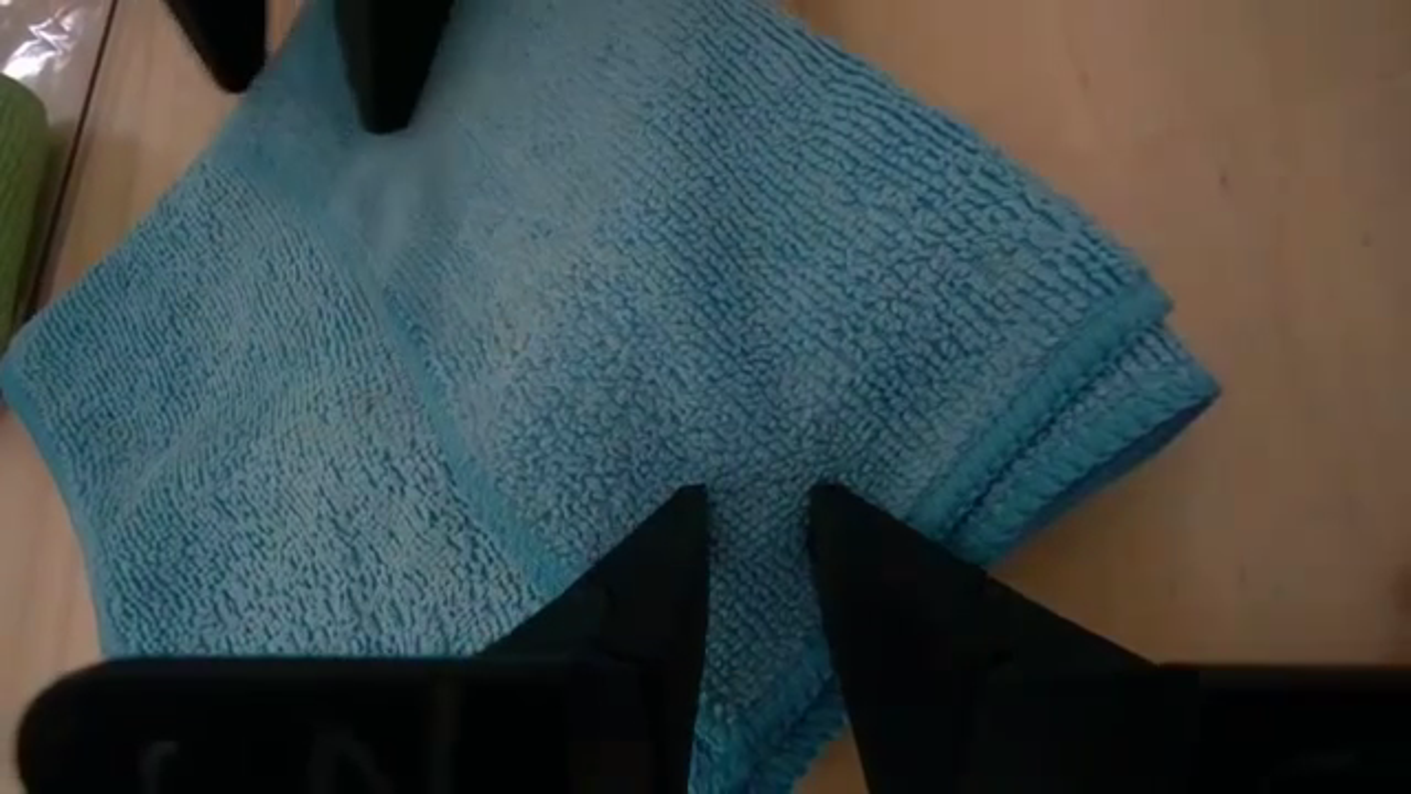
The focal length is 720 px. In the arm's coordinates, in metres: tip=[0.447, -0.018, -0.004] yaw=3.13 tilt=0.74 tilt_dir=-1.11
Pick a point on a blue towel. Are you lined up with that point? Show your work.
Blue towel: at (761, 563)
Where the gripper would land if lowered vertically: (777, 528)
Error right in the picture: about -0.002 m
Error up in the picture: about -0.006 m
Picture right, in the arm's axes = (cos(yaw), sin(yaw)) = (cos(3.13), sin(3.13)) = (-1.000, 0.012)
Picture up, in the arm's axes = (-sin(yaw), cos(yaw)) = (-0.012, -1.000)
Move = error right * picture right + error up * picture up = -0.002 * (-1.000, 0.012) + (-0.006) * (-0.012, -1.000) = (0.002, 0.006) m
Target = tip + move = (0.447, -0.018) + (0.002, 0.006) = (0.449, -0.012) m
Distance to move = sqrt(0.002^2 + 0.006^2) = 0.006 m
Lined up (within 0.02 m)? 0.006 < 0.02, so yes
